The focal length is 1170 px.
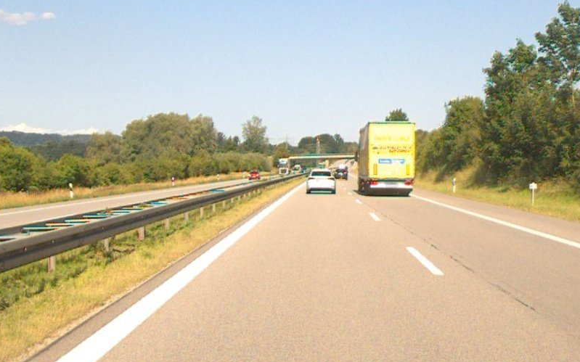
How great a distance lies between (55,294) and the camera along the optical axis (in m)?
13.5

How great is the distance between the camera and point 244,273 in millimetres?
17353

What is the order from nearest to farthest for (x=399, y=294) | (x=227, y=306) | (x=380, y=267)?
(x=227, y=306)
(x=399, y=294)
(x=380, y=267)

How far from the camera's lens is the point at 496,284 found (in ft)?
51.5

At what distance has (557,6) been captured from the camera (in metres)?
59.0

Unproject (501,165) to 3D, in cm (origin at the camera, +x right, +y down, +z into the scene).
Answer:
(1366, -95, 7528)

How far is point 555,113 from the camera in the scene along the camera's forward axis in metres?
60.0

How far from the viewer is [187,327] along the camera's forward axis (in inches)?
450

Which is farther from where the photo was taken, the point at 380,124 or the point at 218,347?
the point at 380,124

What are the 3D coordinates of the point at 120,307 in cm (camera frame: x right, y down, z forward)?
(-185, 133, 1296)

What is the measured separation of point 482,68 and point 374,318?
6738 cm

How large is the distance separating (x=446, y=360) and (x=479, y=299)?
179 inches

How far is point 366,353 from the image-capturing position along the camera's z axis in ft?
32.2

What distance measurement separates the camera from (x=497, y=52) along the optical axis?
77723 mm

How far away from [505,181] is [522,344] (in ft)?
205

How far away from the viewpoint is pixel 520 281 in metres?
16.2

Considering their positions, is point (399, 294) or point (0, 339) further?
point (399, 294)

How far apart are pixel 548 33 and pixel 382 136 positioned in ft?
35.6

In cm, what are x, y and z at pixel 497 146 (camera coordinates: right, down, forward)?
(1367, -219, 7667)

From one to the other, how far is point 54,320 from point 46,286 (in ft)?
8.91

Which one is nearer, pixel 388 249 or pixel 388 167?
pixel 388 249

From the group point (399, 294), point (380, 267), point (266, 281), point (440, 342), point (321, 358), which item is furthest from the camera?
point (380, 267)

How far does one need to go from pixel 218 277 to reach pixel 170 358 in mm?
6898
